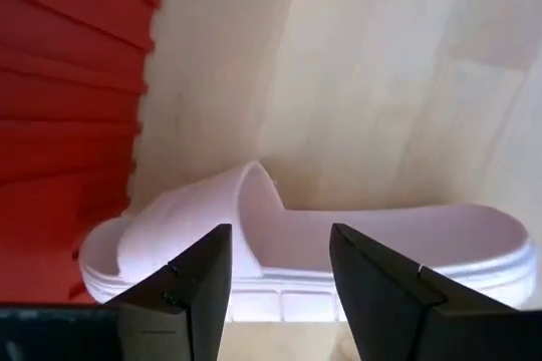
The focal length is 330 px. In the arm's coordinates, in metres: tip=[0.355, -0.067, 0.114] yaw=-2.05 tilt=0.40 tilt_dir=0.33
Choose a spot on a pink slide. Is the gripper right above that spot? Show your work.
Pink slide: pixel (466, 240)
Where the gripper would land: (309, 197)
Offset right in the picture ~ 0.078 m
Offset up in the picture ~ -0.011 m
Picture right, in the arm's axes = (cos(yaw), sin(yaw)) = (cos(-2.05), sin(-2.05)) = (-0.461, -0.887)
Picture up, in the arm's axes = (-sin(yaw), cos(yaw)) = (0.887, -0.461)
Move = offset right * picture right + offset up * picture up = 0.078 * (-0.461, -0.887) + (-0.011) * (0.887, -0.461) = (-0.046, -0.064) m
Goal = tip + move = (0.355, -0.067) + (-0.046, -0.064) = (0.309, -0.131) m
Distance to move = sqrt((-0.046)**2 + (-0.064)**2) = 0.079 m
Lined up (within 0.02 m)? 0.079 >= 0.02, so no
